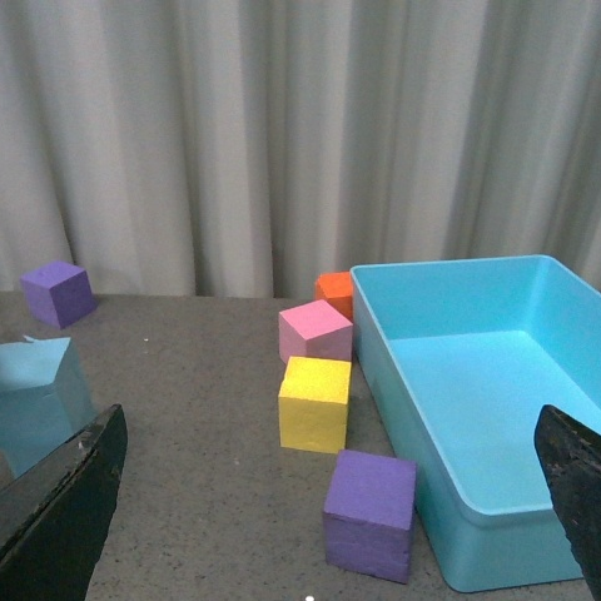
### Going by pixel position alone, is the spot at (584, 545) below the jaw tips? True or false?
True

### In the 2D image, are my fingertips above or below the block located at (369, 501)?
Above

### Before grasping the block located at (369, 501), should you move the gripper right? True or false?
True

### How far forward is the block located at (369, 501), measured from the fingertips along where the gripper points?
14.8cm

